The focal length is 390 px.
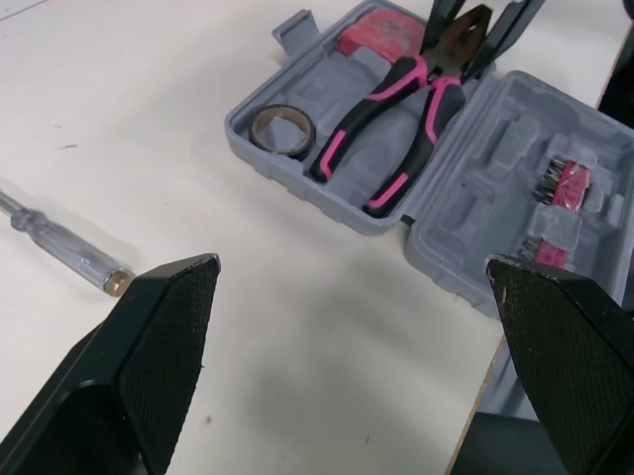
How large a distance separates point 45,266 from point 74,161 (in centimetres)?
7.0

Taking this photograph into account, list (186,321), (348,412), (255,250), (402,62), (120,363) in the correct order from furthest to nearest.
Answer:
(402,62), (255,250), (348,412), (186,321), (120,363)

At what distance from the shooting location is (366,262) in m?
0.22

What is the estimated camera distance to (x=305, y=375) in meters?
0.19

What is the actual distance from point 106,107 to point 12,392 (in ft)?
0.58

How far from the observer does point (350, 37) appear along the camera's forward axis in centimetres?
29.8

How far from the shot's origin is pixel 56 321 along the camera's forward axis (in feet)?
0.60

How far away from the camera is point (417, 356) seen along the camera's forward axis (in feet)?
0.66

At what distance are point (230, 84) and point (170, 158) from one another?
7.8 centimetres

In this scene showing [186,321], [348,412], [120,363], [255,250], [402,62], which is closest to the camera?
[120,363]

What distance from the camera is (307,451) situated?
172 millimetres

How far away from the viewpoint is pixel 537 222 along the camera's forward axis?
0.792 feet

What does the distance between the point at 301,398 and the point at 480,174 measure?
18.1cm

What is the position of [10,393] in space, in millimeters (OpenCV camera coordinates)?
(-134, 70, 166)

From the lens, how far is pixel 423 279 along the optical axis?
222 mm

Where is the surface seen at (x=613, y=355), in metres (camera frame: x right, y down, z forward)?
(0.046, 0.019, 0.060)

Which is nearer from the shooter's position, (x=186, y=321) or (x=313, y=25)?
(x=186, y=321)

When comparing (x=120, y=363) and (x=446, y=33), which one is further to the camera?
(x=446, y=33)

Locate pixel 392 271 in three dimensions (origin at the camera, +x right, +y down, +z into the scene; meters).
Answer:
(0.043, 0.021, 0.222)

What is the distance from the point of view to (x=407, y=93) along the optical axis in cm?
25.5

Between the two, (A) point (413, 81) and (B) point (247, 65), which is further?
(B) point (247, 65)

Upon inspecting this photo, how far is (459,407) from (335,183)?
141 millimetres

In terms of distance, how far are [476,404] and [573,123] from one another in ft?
0.76
